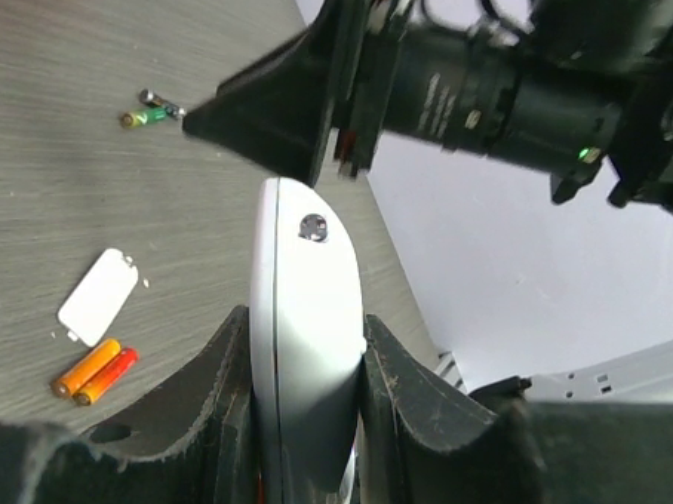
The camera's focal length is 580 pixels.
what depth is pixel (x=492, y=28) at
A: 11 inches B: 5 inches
A
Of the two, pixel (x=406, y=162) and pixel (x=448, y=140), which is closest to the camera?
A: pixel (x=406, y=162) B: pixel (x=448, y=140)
B
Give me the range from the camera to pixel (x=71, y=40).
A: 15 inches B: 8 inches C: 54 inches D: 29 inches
A
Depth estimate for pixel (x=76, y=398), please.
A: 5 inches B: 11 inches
B
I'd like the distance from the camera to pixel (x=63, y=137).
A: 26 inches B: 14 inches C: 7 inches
B
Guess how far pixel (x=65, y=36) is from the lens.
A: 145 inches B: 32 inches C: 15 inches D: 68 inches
C
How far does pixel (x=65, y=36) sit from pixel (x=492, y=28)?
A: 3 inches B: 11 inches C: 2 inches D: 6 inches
B
